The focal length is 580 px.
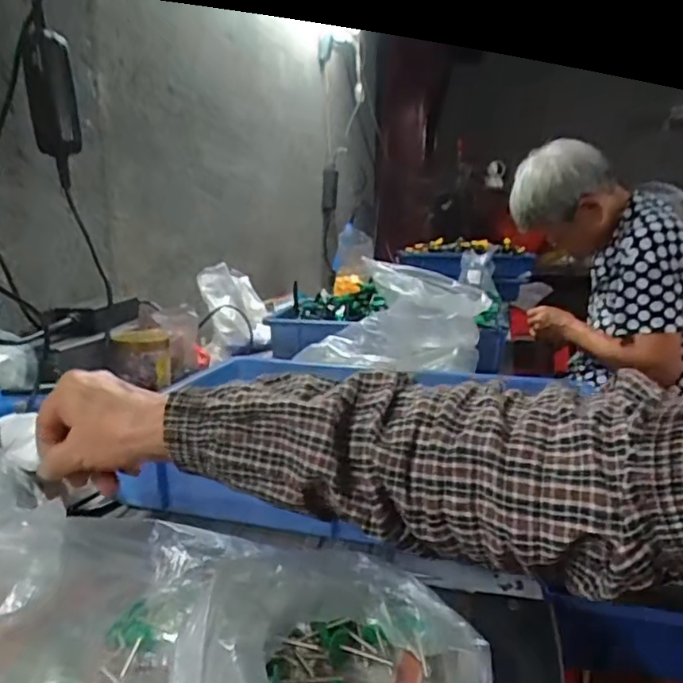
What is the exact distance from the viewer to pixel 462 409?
0.313 meters

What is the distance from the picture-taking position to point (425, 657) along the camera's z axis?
0.314m

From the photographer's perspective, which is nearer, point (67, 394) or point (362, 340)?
point (67, 394)

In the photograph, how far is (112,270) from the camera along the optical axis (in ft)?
3.239

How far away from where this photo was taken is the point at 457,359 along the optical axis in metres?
0.848

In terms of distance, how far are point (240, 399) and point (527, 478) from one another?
0.165 meters

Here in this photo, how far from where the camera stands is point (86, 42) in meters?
0.969

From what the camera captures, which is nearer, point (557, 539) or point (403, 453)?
point (557, 539)

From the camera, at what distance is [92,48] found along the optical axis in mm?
981

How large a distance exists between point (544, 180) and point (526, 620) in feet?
3.070

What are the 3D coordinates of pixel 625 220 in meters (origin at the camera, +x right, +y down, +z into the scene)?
(0.558, -0.238, 1.134)

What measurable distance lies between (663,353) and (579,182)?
379 mm

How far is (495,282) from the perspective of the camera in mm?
1737

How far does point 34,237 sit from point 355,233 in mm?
1005

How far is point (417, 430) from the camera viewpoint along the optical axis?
0.315m

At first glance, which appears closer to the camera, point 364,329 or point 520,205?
point 364,329

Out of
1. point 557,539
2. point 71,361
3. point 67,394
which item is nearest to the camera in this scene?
point 557,539

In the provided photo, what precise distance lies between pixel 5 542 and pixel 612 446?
0.332 meters

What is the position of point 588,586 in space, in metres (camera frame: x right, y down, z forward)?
(0.120, 0.119, 0.279)

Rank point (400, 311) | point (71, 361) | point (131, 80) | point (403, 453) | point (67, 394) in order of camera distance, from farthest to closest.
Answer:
point (131, 80) → point (400, 311) → point (71, 361) → point (67, 394) → point (403, 453)

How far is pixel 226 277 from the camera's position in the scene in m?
1.239

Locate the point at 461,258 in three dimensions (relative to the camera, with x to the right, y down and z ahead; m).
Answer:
(0.368, -0.254, 1.762)

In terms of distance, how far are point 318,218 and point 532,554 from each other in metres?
2.035
